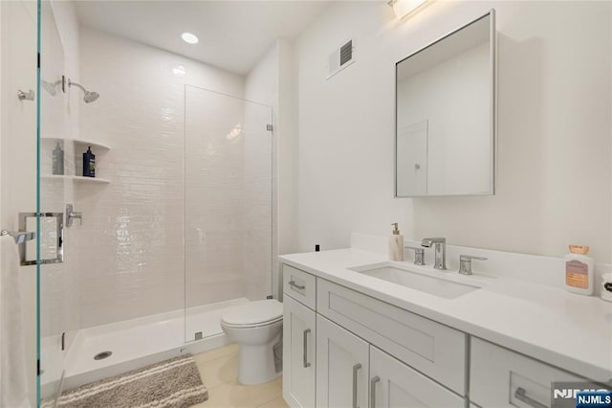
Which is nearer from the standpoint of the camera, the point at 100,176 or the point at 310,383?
the point at 310,383

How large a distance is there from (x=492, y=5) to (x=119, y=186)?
9.67 feet

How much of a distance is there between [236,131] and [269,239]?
1263mm

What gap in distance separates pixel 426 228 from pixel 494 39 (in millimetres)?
854

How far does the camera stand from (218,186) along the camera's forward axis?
275cm

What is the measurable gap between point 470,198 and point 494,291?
1.42 feet

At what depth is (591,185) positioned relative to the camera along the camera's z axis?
2.70 feet

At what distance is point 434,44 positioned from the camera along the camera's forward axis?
1228 mm

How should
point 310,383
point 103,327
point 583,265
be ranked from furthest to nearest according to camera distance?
point 103,327
point 310,383
point 583,265

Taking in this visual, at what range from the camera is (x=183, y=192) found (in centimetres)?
267

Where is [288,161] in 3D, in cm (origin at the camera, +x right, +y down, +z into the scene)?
(-17, -41, 239)

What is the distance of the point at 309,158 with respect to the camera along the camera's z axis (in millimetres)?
2176

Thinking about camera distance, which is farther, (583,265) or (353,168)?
(353,168)

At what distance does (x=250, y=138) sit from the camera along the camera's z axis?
2738 millimetres

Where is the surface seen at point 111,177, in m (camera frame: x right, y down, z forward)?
(-1.81, -0.24, 2.33)

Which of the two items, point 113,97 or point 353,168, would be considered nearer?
point 353,168

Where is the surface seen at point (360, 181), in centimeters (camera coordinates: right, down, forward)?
(36, -15, 167)

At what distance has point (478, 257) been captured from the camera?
3.48ft

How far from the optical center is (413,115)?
4.42 feet

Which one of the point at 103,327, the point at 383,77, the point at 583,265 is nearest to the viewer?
the point at 583,265

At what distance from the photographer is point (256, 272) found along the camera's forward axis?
8.59ft

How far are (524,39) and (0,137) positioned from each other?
2.03 m

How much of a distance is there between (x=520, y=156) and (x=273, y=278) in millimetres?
2010
